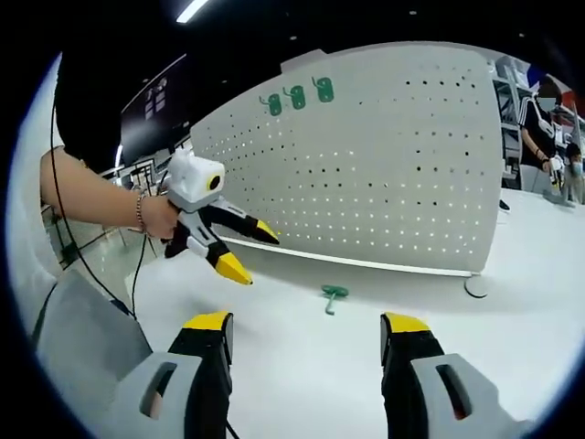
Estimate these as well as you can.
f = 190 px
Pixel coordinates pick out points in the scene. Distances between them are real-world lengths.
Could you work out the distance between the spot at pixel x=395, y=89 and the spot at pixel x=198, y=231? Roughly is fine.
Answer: 335 mm.
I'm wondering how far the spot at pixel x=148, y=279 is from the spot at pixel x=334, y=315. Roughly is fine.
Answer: 501 mm.
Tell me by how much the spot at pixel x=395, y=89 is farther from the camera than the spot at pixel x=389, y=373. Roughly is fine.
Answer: 142 mm.
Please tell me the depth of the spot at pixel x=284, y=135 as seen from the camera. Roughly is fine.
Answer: 326 mm.
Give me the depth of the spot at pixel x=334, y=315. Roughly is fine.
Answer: 252 mm.
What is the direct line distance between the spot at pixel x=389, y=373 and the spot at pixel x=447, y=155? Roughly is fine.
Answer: 272 mm.
